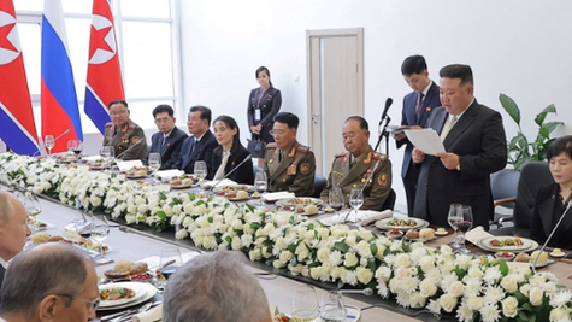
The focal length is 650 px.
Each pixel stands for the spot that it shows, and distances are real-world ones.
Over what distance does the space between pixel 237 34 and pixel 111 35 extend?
2.12 meters

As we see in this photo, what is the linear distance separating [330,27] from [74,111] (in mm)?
3416

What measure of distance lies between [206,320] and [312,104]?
25.5 ft

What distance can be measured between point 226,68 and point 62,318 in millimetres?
8594

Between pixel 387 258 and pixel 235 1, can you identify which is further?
pixel 235 1

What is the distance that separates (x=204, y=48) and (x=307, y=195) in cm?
583

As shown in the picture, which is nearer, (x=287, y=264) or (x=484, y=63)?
(x=287, y=264)

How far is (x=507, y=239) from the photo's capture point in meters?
3.13

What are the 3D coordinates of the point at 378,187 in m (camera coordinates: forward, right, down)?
(4.46, 0.64, 0.18)

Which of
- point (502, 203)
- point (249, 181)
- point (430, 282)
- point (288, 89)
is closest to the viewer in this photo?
point (430, 282)

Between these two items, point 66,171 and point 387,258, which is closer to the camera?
point 387,258

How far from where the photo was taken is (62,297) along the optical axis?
5.60ft

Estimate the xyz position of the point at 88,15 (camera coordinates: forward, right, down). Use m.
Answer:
(9.87, -2.97, -2.19)

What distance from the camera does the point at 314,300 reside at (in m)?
2.10

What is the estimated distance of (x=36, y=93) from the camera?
9928 mm

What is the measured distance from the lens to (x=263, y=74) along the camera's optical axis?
8.99 metres

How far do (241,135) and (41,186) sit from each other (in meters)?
5.19

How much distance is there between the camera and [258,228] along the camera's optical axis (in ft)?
10.3

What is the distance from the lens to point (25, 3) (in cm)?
936

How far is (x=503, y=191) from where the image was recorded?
16.6ft

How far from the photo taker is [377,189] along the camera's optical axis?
4.46 m

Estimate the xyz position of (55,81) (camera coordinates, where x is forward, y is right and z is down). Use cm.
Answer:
(806, -282, -98)

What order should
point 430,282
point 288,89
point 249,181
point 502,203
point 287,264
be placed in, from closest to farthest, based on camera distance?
point 430,282
point 287,264
point 502,203
point 249,181
point 288,89
